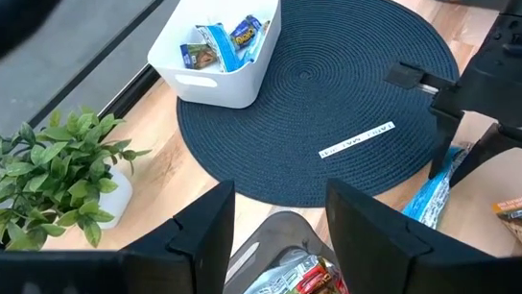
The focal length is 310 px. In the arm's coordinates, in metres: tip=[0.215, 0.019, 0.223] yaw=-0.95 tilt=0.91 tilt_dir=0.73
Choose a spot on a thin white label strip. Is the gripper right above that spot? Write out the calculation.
Thin white label strip: pixel (357, 139)
Spot straight below the gripper: (298, 277)
Gap right in the image ≈ 0.082 m
Gap up in the image ≈ 0.158 m
Image right, in the arm's axes = (cos(yaw), sin(yaw)) = (cos(-0.95), sin(-0.95)) = (0.582, -0.813)
Image up, in the arm's axes = (-sin(yaw), cos(yaw)) = (0.813, 0.582)
Move = gap right × image right + gap up × image up = 0.082 × (0.582, -0.813) + 0.158 × (0.813, 0.582) = (0.176, 0.025) m
New position = tip + move = (0.215, 0.019) + (0.176, 0.025) = (0.391, 0.044) m
Length of the move = √(0.176² + 0.025²) = 0.178 m
Lined up (within 0.02 m)? 0.178 ≥ 0.02, so no
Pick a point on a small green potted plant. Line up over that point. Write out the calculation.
Small green potted plant: pixel (45, 176)
Spot straight below the gripper: (298, 277)
Gap right in the image ≈ -0.201 m
Gap up in the image ≈ 0.070 m
Image right, in the arm's axes = (cos(yaw), sin(yaw)) = (cos(-0.95), sin(-0.95)) = (0.582, -0.813)
Image up, in the arm's axes = (-sin(yaw), cos(yaw)) = (0.813, 0.582)
Move = gap right × image right + gap up × image up = -0.201 × (0.582, -0.813) + 0.070 × (0.813, 0.582) = (-0.060, 0.204) m
New position = tip + move = (0.215, 0.019) + (-0.060, 0.204) = (0.155, 0.223) m
Length of the move = √((-0.060)² + 0.204²) = 0.213 m
Already lined up (within 0.02 m)? 0.213 ≥ 0.02, so no
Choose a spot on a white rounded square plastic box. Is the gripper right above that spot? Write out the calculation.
White rounded square plastic box: pixel (218, 36)
Spot straight below the gripper: (298, 277)
Gap right in the image ≈ -0.088 m
Gap up in the image ≈ 0.325 m
Image right, in the arm's axes = (cos(yaw), sin(yaw)) = (cos(-0.95), sin(-0.95)) = (0.582, -0.813)
Image up, in the arm's axes = (-sin(yaw), cos(yaw)) = (0.813, 0.582)
Move = gap right × image right + gap up × image up = -0.088 × (0.582, -0.813) + 0.325 × (0.813, 0.582) = (0.213, 0.261) m
New position = tip + move = (0.215, 0.019) + (0.213, 0.261) = (0.428, 0.280) m
Length of the move = √(0.213² + 0.261²) = 0.337 m
Lined up (within 0.02 m)? 0.337 ≥ 0.02, so no
